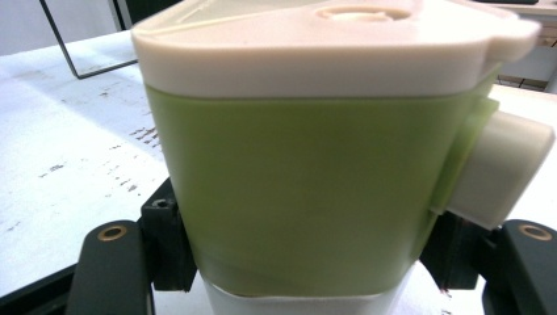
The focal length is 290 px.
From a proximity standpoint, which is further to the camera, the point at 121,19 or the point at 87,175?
the point at 121,19

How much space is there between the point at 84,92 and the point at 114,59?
131 mm

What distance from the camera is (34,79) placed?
38.2 cm

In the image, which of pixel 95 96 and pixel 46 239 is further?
pixel 95 96

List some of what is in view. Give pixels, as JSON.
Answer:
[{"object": "green container", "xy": [296, 197]}, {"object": "cream spout", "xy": [495, 173]}]

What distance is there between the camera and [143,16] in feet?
6.10

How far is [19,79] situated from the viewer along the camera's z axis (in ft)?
1.26

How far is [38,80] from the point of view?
37.5cm

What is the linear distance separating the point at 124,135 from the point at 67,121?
0.07 meters

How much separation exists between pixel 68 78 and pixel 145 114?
0.18 meters

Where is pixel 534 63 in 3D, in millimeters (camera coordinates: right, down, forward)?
(1170, -427, 1297)

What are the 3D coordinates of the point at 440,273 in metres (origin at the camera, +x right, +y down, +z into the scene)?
(0.044, 0.031, 0.076)

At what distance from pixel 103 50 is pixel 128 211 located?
43.2 centimetres

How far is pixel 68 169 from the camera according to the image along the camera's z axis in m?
0.22

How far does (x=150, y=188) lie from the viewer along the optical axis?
19.9 centimetres

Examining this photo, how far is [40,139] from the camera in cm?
25.5

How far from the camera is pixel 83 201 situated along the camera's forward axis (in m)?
0.19

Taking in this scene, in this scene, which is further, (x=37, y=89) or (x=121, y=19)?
(x=121, y=19)
